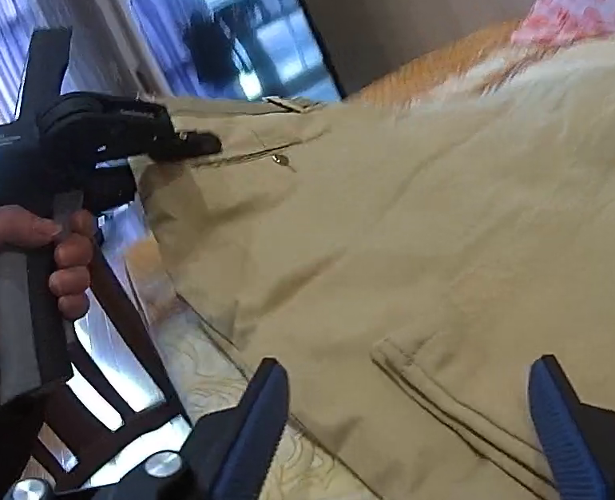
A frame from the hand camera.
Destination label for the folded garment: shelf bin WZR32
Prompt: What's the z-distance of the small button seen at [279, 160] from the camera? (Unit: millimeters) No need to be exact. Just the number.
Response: 337

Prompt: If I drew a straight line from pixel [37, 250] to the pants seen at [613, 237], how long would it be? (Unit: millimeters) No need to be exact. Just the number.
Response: 260

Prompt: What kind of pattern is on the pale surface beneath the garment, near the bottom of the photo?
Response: Swirling, curved lines

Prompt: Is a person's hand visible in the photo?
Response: Yes, a hand is visible at the left side.

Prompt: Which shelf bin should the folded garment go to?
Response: Bin WZR32

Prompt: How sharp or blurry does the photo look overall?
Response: Somewhat soft and blurry

